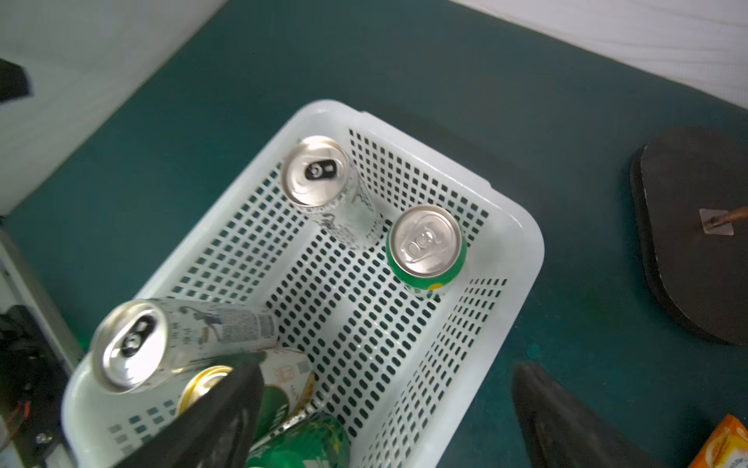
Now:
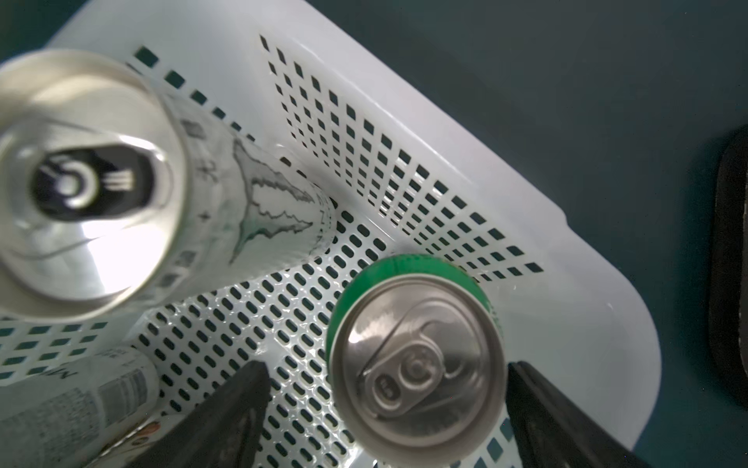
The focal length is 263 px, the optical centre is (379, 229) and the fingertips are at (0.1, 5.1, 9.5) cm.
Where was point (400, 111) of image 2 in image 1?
[413, 150]
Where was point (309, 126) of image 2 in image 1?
[367, 169]
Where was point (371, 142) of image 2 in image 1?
[401, 168]
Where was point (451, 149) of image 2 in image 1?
[434, 165]
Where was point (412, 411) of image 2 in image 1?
[424, 258]
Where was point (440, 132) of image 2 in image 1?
[429, 159]
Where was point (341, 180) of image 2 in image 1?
[385, 200]
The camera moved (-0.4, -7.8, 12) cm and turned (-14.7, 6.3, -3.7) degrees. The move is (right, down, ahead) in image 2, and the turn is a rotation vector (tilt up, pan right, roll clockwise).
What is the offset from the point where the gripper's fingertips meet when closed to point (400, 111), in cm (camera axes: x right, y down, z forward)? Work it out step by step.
Same point in image 1: (413, 150)
Lens distortion: small, but non-square pixels can throw off triangulation
Depth ≈ 10.7 cm
Right of the camera ≈ 0.8 cm
Down from the camera ≈ -4.5 cm
Offset = (right, down, depth) - fingertips = (0.8, -4.5, 10.7) - (0.1, 5.1, 9.5) = (0.7, -9.6, 1.2) cm
Would the fingertips close on that exact spot? no
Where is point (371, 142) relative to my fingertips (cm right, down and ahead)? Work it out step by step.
Same point in image 1: (401, 168)
Lens distortion: small, but non-square pixels can throw off triangulation
Depth ≈ 12.9 cm
Right of the camera ≈ -0.4 cm
Down from the camera ≈ -4.0 cm
Offset = (right, down, depth) - fingertips = (-0.4, -4.0, 12.9) - (0.1, 5.1, 9.5) = (-0.5, -9.1, 3.4) cm
Would the fingertips close on that exact spot? no
